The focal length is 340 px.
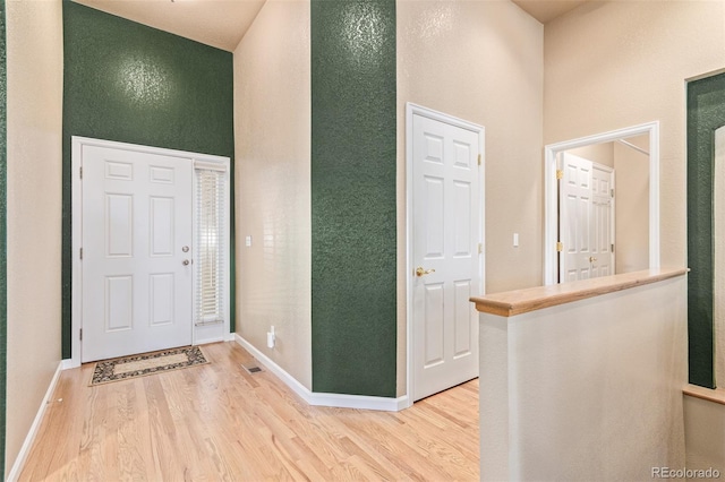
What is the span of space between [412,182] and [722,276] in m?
2.37

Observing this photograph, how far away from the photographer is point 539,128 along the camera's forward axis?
3432 mm

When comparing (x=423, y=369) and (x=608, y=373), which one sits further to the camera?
(x=423, y=369)

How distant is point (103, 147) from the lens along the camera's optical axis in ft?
10.6

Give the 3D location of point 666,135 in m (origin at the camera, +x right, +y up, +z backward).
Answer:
(2.39, 0.83, -2.67)

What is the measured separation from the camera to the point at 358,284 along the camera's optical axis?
2.34 meters

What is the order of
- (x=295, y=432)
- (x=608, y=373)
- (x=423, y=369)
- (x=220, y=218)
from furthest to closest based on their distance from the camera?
(x=220, y=218) > (x=423, y=369) > (x=295, y=432) > (x=608, y=373)

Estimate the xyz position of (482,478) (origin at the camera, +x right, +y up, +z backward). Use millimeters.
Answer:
(422, -839, -1203)

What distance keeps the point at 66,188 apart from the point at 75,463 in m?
2.36

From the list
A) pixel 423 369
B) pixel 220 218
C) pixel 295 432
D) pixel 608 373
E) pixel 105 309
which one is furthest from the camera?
pixel 220 218

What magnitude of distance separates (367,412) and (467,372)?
954 mm

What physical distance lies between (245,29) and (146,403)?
3.56 meters

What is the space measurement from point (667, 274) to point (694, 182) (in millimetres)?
972

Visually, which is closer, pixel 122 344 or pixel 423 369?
pixel 423 369

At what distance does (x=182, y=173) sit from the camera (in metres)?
3.63

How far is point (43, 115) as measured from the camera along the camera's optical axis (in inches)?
92.8

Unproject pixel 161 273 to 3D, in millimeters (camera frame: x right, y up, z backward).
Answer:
(-2073, -333, -3510)

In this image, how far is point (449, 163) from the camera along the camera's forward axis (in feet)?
8.63

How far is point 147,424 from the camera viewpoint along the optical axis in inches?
84.4

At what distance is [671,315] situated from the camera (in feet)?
7.34

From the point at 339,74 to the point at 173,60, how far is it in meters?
2.32

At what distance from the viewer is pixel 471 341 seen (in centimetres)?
283
